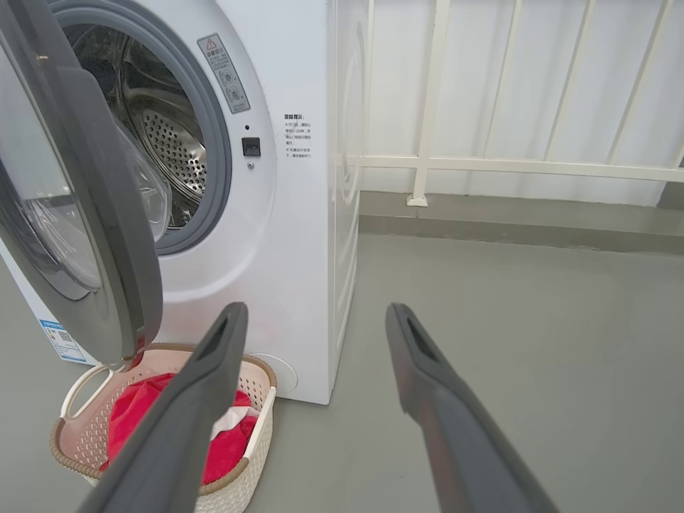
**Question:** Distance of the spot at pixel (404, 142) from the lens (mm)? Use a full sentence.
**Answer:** The spot at pixel (404, 142) lies at roughly 1237 mm from the camera.

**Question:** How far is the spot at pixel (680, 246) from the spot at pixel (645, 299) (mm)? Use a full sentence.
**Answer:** A straight line from the spot at pixel (680, 246) to the spot at pixel (645, 299) would be 360 mm long.

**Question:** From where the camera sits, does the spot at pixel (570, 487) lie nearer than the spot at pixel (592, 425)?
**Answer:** Yes

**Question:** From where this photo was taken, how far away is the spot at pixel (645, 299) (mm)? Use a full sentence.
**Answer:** The spot at pixel (645, 299) sits 924 mm from the camera.

